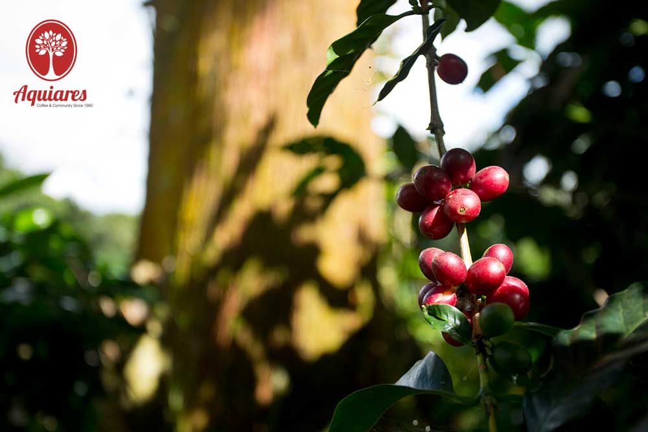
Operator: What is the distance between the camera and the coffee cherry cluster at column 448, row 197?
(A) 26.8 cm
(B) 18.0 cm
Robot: (A) 26.8 cm
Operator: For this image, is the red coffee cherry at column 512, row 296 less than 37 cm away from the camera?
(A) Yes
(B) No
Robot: (A) Yes
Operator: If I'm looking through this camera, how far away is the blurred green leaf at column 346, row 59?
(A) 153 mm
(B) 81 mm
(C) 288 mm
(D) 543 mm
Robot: (C) 288 mm
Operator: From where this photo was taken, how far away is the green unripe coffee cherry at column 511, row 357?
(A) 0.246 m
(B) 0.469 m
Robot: (A) 0.246 m
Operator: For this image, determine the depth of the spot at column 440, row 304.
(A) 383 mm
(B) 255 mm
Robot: (B) 255 mm
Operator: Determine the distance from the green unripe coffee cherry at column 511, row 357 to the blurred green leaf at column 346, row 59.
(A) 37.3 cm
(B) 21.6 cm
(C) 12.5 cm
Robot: (C) 12.5 cm
